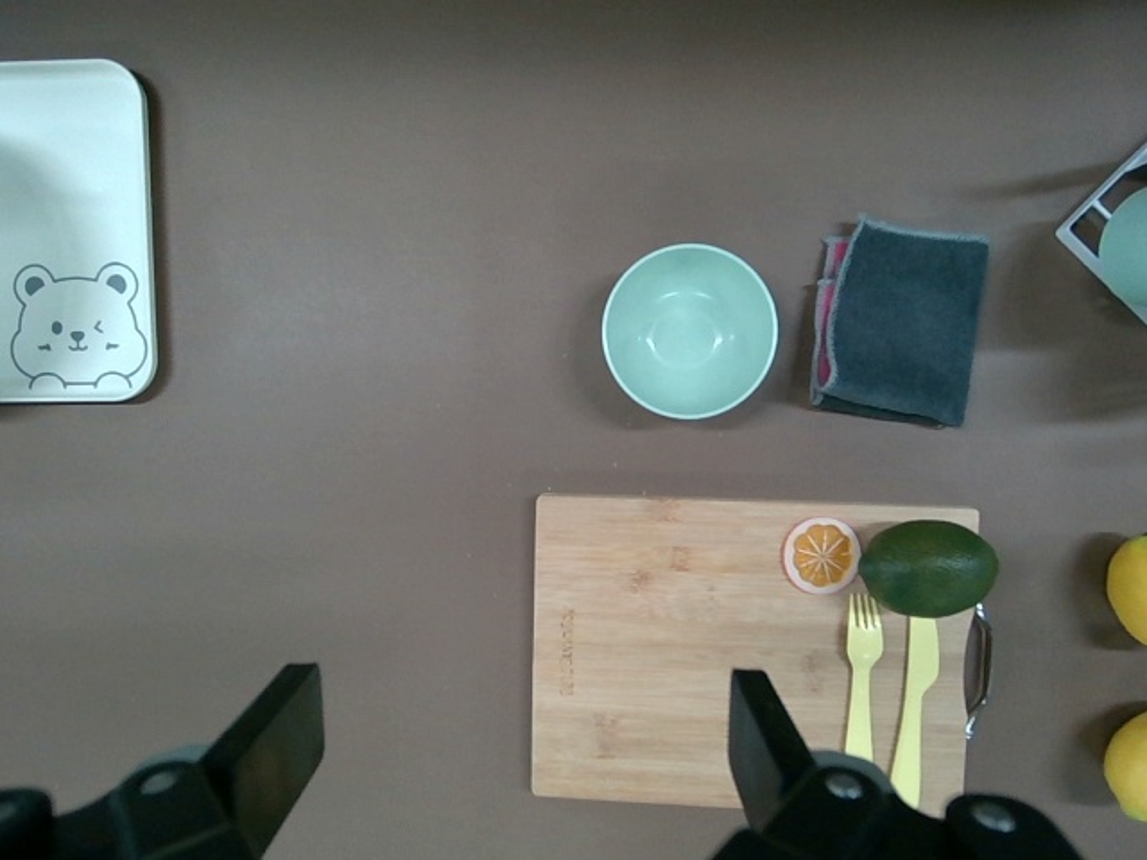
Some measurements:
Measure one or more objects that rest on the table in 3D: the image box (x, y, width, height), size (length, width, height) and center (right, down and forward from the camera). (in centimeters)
- folded blue cloth: [810, 219, 179, 207], [14.0, 11.4, 3.9], [23.5, -7.8, 49.7] cm
- mint green bowl: [602, 244, 176, 175], [11.9, 11.8, 4.7], [8.2, -6.9, 50.5] cm

